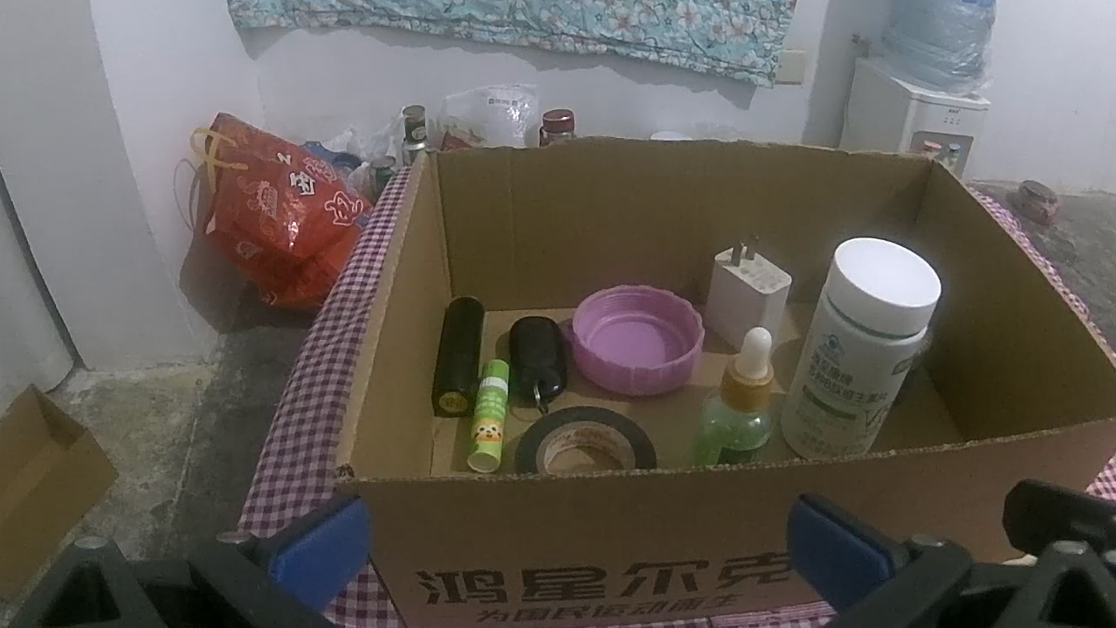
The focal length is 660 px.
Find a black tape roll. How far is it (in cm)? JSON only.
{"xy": [580, 427], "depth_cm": 41.0}
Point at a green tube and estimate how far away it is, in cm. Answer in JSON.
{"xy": [492, 396], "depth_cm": 44.1}
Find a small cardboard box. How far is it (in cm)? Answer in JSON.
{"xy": [1016, 391], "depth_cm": 32.7}
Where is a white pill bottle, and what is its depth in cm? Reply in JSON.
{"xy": [880, 293], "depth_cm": 31.5}
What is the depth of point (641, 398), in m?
0.449
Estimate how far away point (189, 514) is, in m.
0.943
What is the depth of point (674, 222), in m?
0.461
